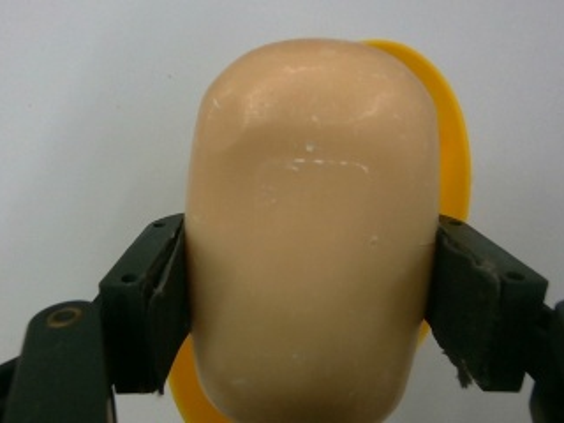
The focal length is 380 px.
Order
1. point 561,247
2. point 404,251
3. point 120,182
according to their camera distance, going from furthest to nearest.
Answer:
point 120,182, point 561,247, point 404,251

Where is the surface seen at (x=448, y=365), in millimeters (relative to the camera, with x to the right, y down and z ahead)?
(66, 61, 152)

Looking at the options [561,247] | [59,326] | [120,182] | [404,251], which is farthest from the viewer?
[120,182]

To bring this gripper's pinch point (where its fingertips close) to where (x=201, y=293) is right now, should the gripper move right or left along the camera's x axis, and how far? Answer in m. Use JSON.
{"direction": "left", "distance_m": 0.025}

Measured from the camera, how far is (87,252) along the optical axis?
174mm

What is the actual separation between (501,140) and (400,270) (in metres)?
0.116

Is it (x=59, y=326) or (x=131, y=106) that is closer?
(x=59, y=326)

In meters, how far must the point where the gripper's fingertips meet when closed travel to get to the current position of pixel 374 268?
0.035

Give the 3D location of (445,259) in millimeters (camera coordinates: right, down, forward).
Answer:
(36, 11, 86)

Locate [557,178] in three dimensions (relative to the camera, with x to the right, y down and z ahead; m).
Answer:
(0.115, -0.014, 0.162)

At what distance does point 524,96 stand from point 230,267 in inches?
6.24

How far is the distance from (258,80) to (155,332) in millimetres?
53

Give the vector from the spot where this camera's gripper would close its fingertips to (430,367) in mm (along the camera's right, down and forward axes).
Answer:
(53, 55, 39)

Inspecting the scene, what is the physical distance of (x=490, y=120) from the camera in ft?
0.552

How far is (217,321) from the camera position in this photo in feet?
0.282

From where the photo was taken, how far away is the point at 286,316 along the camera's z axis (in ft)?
0.268

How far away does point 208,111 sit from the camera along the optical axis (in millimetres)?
80

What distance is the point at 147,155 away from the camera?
0.590 feet

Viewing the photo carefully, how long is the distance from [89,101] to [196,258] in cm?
14.3

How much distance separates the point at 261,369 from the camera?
8.5 centimetres

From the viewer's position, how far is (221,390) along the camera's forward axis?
0.292 ft

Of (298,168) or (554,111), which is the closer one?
(298,168)

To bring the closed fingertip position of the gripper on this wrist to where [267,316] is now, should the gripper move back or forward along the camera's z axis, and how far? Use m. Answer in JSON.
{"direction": "back", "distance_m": 0.032}

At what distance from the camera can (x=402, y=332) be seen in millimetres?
88

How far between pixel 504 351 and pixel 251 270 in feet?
0.165

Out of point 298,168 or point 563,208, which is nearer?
point 298,168

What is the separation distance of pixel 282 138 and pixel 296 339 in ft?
0.140
